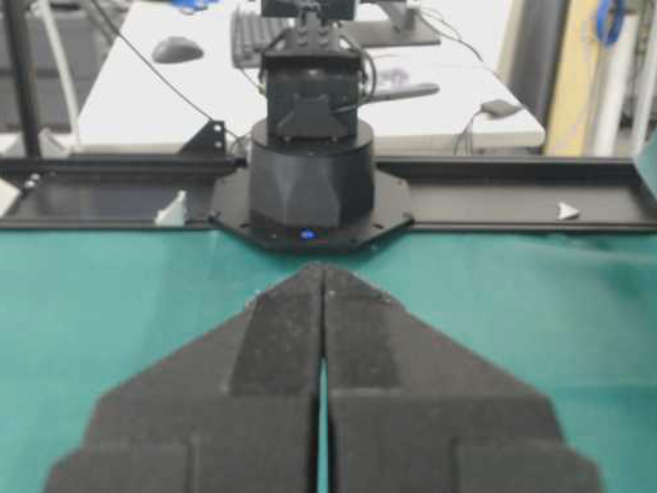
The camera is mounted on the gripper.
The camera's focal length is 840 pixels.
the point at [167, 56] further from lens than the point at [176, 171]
yes
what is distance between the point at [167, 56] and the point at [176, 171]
18.5 inches
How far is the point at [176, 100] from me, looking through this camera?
46.4 inches
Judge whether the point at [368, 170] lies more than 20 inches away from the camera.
yes
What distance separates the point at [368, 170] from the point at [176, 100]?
19.0 inches
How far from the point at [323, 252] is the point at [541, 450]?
26.9 inches
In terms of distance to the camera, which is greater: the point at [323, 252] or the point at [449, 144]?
the point at [449, 144]
